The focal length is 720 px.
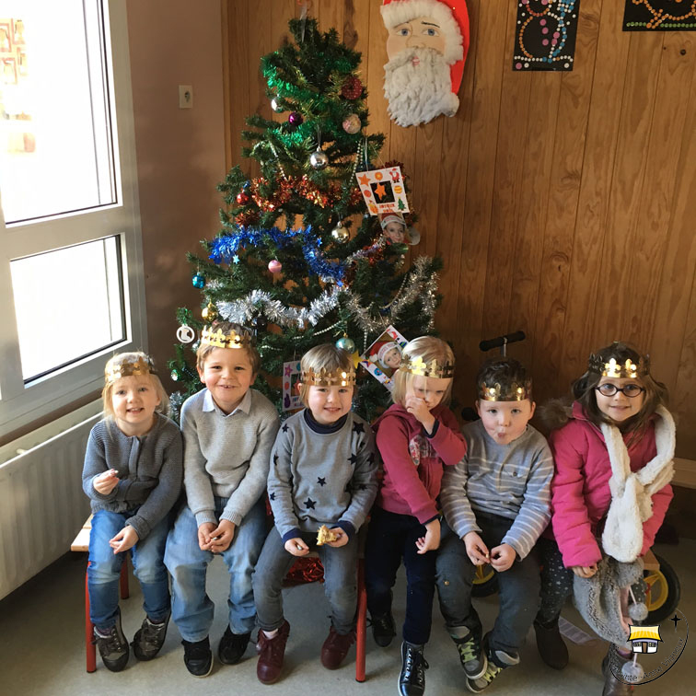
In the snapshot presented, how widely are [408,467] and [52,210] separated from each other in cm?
145

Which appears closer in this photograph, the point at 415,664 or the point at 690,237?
the point at 415,664

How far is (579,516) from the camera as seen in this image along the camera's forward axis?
203cm

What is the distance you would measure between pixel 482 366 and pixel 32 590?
167 centimetres

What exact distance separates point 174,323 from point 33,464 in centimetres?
98

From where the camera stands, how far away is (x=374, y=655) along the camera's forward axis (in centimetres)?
216

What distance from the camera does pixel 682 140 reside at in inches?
97.3

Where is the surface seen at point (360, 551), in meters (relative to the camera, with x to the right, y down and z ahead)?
(0.04, 0.60, 2.10)

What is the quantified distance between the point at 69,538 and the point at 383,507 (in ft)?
3.58

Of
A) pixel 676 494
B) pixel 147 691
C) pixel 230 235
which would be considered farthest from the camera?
pixel 676 494

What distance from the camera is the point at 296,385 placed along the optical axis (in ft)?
7.66

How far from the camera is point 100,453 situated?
2051mm

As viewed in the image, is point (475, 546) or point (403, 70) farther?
point (403, 70)

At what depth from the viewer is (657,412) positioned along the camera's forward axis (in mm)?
2121

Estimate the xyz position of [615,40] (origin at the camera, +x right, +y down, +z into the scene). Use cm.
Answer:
(92, -106, 247)

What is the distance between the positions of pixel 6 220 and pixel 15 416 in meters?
0.60

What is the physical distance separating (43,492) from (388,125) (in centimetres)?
184

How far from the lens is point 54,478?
7.50 ft

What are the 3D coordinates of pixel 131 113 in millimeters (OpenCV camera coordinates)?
(-779, -842, 2574)

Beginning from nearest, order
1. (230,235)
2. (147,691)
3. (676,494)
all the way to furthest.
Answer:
(147,691), (230,235), (676,494)

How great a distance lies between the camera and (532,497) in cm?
208

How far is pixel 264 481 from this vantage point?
2102 millimetres
